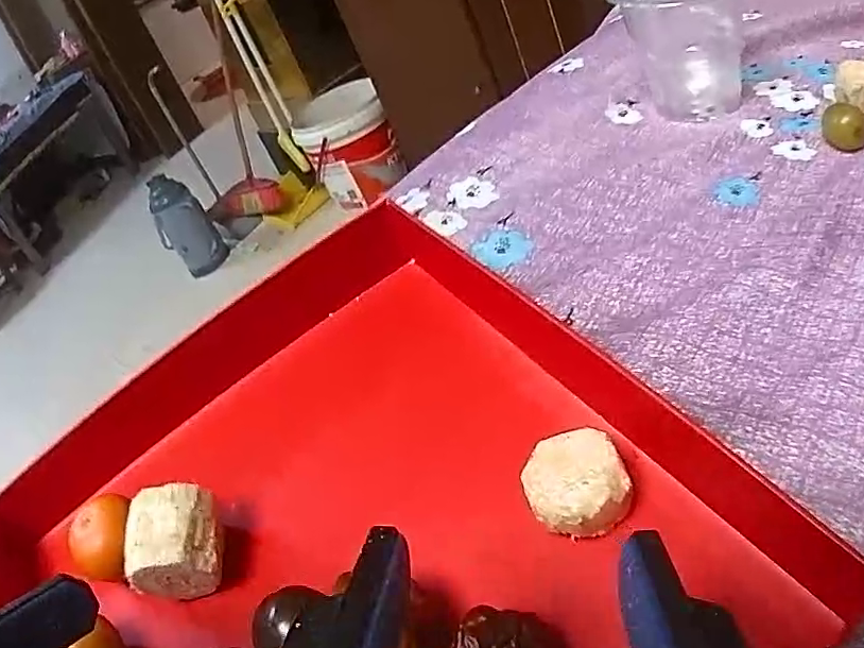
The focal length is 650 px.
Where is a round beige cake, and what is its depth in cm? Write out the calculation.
Position in the image: (575, 483)
Opposite edges: (556, 433), (598, 535)
Size in pixels = sqrt((598 - 556)**2 + (535 - 433)**2) = 110 px
Real size ~ 3.2 cm
Distance from the camera = focal length * real size / size in pixels = 650 * 3.2 / 110 = 18.9 cm
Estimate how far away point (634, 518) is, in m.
0.184
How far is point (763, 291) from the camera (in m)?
0.230
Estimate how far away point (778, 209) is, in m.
0.258
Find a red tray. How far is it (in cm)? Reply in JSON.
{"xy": [329, 324], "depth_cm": 27.5}
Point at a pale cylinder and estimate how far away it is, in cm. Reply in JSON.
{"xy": [175, 542], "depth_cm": 18.5}
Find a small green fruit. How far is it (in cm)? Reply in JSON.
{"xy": [846, 128], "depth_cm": 26.7}
